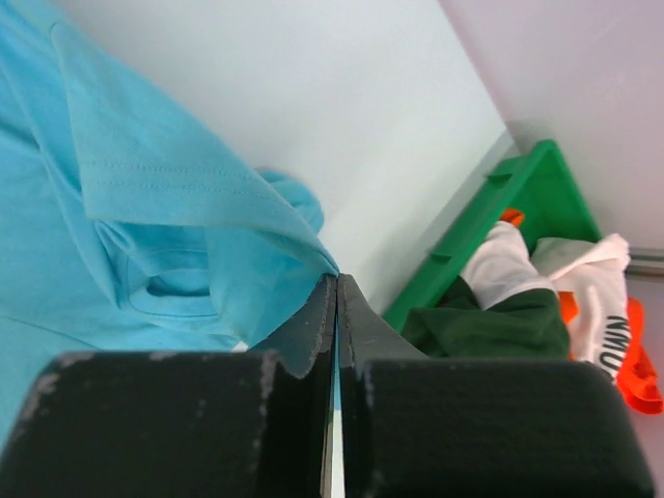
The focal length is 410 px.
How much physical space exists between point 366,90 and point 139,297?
0.280 meters

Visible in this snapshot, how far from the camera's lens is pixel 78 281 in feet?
0.943

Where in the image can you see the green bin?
(519,197)

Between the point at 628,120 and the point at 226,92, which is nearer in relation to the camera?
the point at 226,92

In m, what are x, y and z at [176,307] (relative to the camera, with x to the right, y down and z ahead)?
(-0.124, 0.043, 0.313)

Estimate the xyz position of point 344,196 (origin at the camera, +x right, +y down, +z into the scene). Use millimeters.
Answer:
(8, -54, 396)

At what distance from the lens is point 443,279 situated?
15.29 inches

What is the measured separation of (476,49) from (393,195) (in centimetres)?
20.3

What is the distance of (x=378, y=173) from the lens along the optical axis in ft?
1.360

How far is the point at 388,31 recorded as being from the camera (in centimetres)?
40.9

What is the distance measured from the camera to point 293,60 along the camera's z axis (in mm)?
360

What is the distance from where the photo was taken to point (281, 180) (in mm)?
358

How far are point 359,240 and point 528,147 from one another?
280 millimetres

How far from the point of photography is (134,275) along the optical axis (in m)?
0.303

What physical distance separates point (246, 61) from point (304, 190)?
11.8 cm

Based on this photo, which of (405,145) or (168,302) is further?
(405,145)

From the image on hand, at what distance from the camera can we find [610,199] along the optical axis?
501 millimetres

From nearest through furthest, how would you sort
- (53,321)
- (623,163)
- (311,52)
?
(53,321)
(311,52)
(623,163)
